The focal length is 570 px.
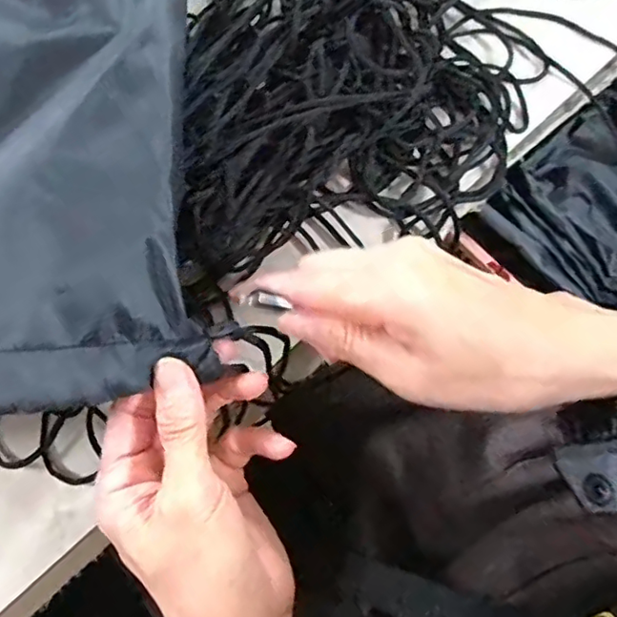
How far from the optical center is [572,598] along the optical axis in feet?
1.324

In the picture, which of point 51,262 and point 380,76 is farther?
point 380,76

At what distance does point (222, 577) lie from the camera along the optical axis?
0.222 m

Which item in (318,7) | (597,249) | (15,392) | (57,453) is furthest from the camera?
(597,249)

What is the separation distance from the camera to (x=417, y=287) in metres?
0.226

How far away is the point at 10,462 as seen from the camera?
0.336m

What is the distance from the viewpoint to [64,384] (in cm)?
22.6

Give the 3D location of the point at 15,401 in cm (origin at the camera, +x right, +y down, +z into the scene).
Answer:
(-11.5, 3.6, 21.9)

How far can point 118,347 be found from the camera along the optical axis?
23.4cm

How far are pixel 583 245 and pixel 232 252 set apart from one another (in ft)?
2.149

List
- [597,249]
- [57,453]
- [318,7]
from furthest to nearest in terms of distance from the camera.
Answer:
[597,249]
[318,7]
[57,453]

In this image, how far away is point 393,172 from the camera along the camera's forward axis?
376 millimetres

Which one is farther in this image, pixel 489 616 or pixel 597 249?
pixel 597 249

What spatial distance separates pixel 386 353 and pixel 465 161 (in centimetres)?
20.3

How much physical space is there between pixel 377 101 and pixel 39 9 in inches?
9.09

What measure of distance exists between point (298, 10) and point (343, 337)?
26.3 cm

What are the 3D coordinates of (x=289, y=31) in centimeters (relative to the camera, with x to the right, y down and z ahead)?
(-1.4, -19.2, 38.1)

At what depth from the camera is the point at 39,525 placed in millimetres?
334

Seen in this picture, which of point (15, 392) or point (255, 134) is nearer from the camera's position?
point (15, 392)

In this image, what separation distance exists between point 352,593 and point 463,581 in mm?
86

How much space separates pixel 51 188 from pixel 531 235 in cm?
68.2

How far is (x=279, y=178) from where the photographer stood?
1.200 ft

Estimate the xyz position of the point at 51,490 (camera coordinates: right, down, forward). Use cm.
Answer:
(-15.5, 10.8, 34.2)
